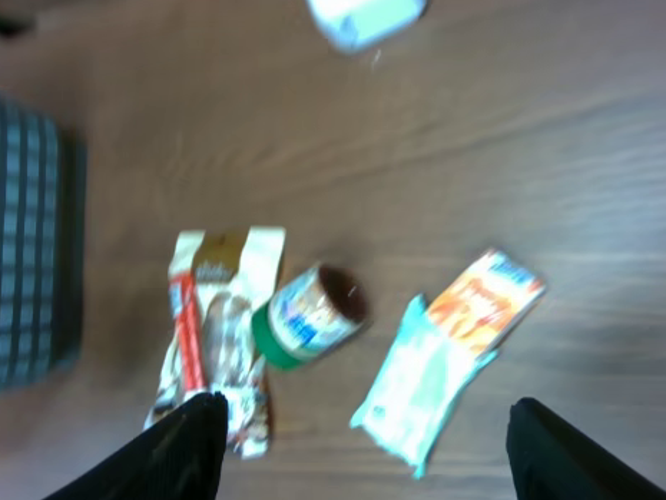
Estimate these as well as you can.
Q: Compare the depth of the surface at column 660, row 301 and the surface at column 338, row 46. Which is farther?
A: surface at column 338, row 46
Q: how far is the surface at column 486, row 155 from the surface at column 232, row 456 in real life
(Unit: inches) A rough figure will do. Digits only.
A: 16
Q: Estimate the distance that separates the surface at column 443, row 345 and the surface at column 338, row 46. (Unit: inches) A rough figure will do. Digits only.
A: 12
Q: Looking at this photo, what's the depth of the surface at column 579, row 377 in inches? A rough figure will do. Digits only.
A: 13
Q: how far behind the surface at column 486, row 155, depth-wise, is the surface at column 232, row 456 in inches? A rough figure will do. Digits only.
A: 5
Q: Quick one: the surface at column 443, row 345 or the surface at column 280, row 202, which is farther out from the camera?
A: surface at column 280, row 202
